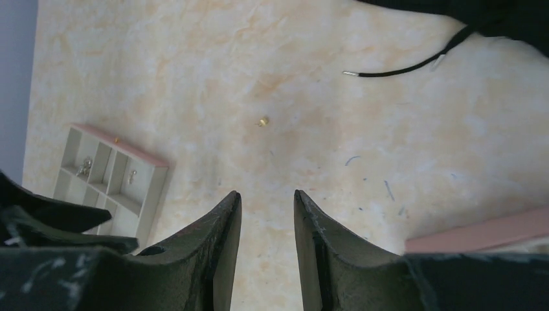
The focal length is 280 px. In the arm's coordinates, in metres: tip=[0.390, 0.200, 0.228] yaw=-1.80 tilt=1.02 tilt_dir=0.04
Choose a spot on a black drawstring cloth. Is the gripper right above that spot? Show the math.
Black drawstring cloth: pixel (511, 19)
Going straight down, the gripper lands at: (337, 190)
Gap right in the image ≈ 0.164 m
Gap up in the image ≈ 0.151 m
Image right, in the arm's axes = (cos(yaw), sin(yaw)) = (cos(-1.80), sin(-1.80)) = (-0.227, -0.974)
Image up, in the arm's axes = (-sin(yaw), cos(yaw)) = (0.974, -0.227)
Move = gap right * image right + gap up * image up = 0.164 * (-0.227, -0.974) + 0.151 * (0.974, -0.227) = (0.110, -0.194) m
New position = tip + move = (0.390, 0.200) + (0.110, -0.194) = (0.500, 0.006) m
Length of the move = sqrt(0.110^2 + (-0.194)^2) = 0.223 m
Lined up (within 0.02 m)? 0.223 >= 0.02, so no
